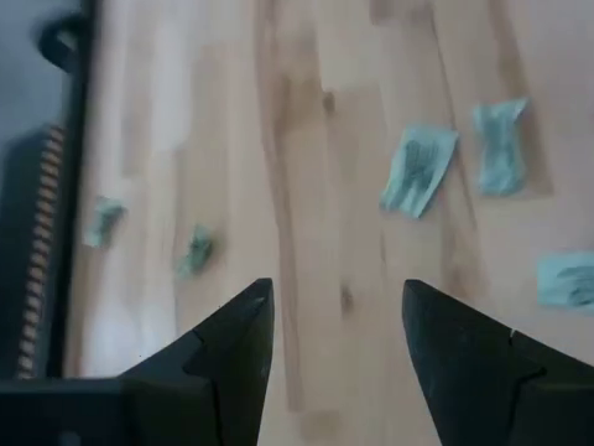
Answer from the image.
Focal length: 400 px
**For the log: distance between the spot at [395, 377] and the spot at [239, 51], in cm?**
29.2 cm.

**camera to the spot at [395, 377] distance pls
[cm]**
23.2 cm.

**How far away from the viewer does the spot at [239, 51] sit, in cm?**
35.5 cm.

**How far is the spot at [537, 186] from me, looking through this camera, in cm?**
22.1 cm.

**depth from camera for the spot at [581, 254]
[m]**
0.200 m.

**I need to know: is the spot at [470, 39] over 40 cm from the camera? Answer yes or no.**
No.

